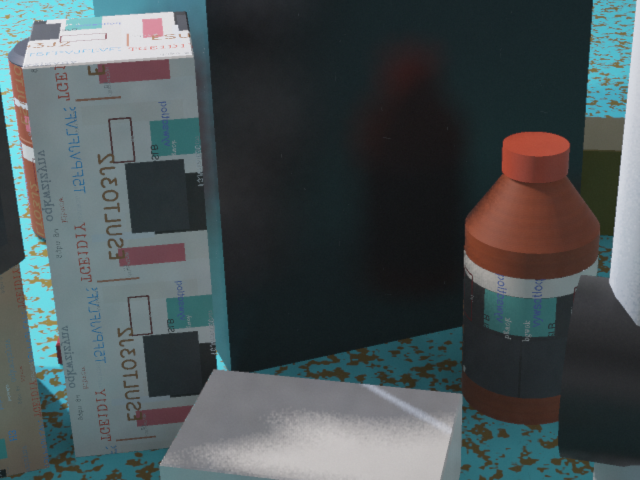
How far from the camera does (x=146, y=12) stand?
69.6 cm

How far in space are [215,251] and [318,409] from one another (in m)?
0.123

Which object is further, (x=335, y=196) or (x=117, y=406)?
(x=335, y=196)

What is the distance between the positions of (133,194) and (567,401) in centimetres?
21.7

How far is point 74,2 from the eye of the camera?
1314mm

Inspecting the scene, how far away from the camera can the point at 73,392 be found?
580 mm

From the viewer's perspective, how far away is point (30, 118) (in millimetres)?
521

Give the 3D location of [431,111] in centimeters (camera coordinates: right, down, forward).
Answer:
(5.5, -6.4, 63.3)

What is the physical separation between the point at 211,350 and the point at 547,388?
15.9 centimetres

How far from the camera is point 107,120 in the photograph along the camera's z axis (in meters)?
0.526

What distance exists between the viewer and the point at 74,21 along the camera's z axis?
1.865ft

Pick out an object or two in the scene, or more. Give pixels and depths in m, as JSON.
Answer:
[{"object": "box", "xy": [123, 222], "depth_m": 0.547}]

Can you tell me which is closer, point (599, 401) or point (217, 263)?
point (599, 401)

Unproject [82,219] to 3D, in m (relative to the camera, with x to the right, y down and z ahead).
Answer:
(-0.101, -0.009, 0.544)

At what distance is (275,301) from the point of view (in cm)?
64.7

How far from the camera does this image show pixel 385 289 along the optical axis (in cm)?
66.7

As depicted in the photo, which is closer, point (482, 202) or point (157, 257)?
point (157, 257)

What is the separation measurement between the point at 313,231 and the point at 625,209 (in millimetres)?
248
